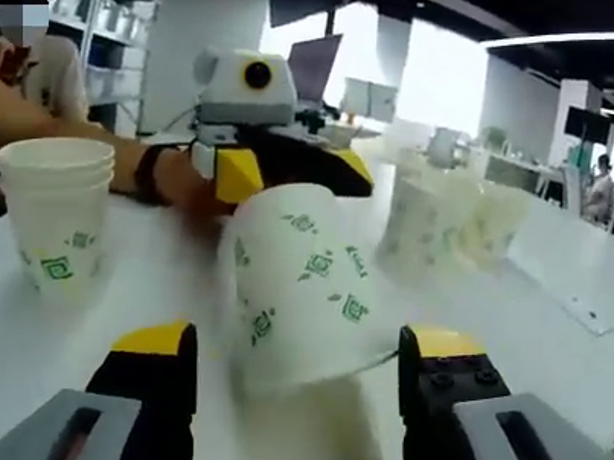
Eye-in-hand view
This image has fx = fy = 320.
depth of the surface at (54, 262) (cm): 13.1
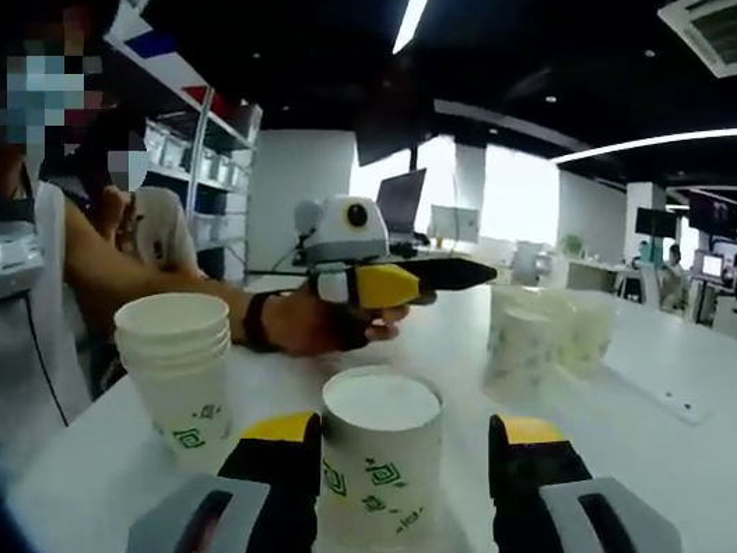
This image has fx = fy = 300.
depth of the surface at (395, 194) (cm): 105.7
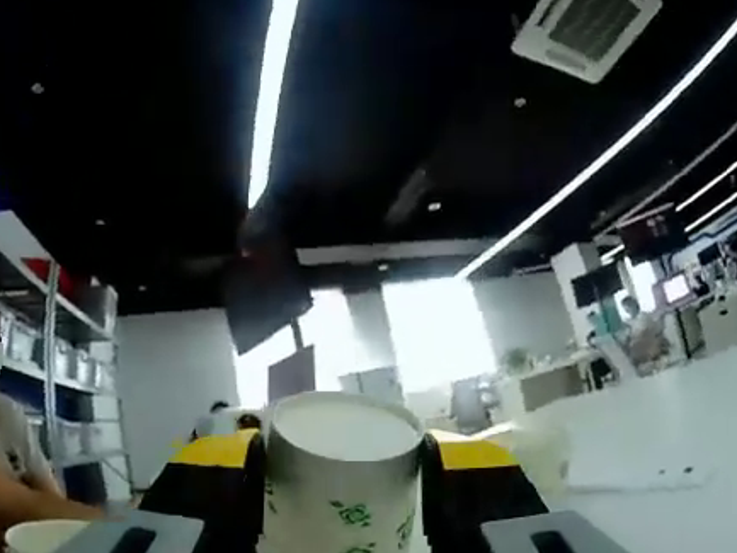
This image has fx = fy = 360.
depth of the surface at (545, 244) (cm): 570.6
